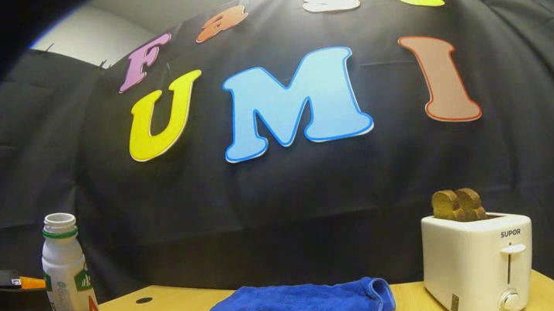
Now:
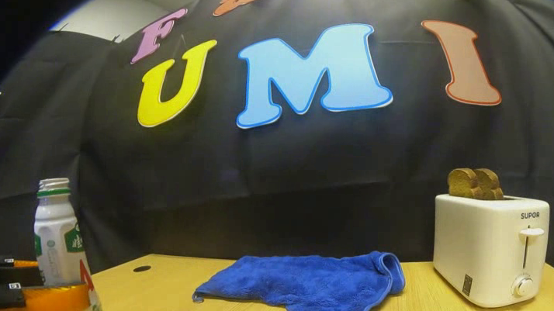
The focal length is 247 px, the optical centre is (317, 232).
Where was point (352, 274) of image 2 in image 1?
[344, 300]
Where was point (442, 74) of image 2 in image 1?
[421, 93]
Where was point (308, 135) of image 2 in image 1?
[294, 166]
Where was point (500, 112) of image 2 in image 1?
[481, 125]
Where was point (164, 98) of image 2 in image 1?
[154, 132]
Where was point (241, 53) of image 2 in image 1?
[225, 84]
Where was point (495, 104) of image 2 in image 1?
[475, 118]
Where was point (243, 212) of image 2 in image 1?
[237, 243]
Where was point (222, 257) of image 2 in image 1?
[220, 288]
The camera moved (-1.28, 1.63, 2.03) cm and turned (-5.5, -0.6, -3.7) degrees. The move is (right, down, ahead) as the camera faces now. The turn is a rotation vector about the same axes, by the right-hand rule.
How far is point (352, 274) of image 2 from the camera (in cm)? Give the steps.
In image 1: (344, 300)
Lens distortion: too large to triangulate
Depth by eye ≈ 39.2 cm
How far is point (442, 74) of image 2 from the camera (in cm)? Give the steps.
In image 1: (421, 93)
Lens distortion: too large to triangulate
Depth by eye ≈ 40.9 cm
